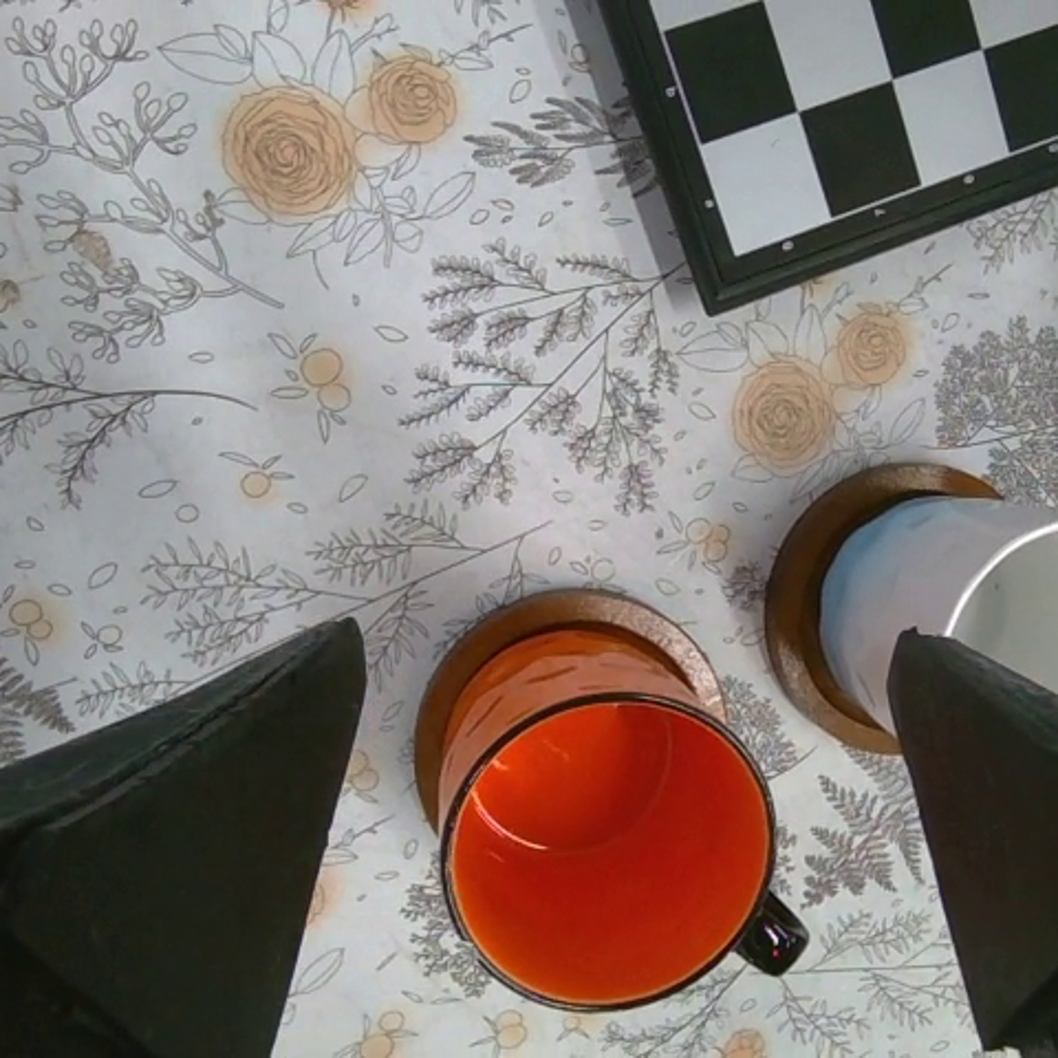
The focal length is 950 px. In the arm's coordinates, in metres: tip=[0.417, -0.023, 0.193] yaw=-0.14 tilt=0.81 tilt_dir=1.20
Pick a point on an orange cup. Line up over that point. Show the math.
Orange cup: at (602, 792)
Where the gripper would land: (511, 549)
Offset right in the picture: about 0.030 m
Offset up in the picture: about -0.084 m
Picture right, in the arm's axes = (cos(yaw), sin(yaw)) = (cos(-0.14), sin(-0.14)) = (0.990, -0.140)
Picture up, in the arm's axes = (-sin(yaw), cos(yaw)) = (0.140, 0.990)
Move = offset right * picture right + offset up * picture up = 0.030 * (0.990, -0.140) + (-0.084) * (0.140, 0.990) = (0.018, -0.087) m
Goal = tip + move = (0.417, -0.023) + (0.018, -0.087) = (0.435, -0.110) m
Length of the move = sqrt(0.018^2 + (-0.087)^2) = 0.089 m
Lined up to begin with (within 0.02 m)? 0.089 >= 0.02, so no
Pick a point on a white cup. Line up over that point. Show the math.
White cup: at (1050, 589)
Where the gripper would land: (511, 549)
Offset right in the picture: about 0.181 m
Offset up in the picture: about -0.014 m
Picture right, in the arm's axes = (cos(yaw), sin(yaw)) = (cos(-0.14), sin(-0.14)) = (0.990, -0.140)
Picture up, in the arm's axes = (-sin(yaw), cos(yaw)) = (0.140, 0.990)
Move = offset right * picture right + offset up * picture up = 0.181 * (0.990, -0.140) + (-0.014) * (0.140, 0.990) = (0.177, -0.039) m
Goal = tip + move = (0.417, -0.023) + (0.177, -0.039) = (0.594, -0.062) m
Length of the move = sqrt(0.177^2 + (-0.039)^2) = 0.181 m
Lined up to begin with (within 0.02 m)? 0.181 >= 0.02, so no
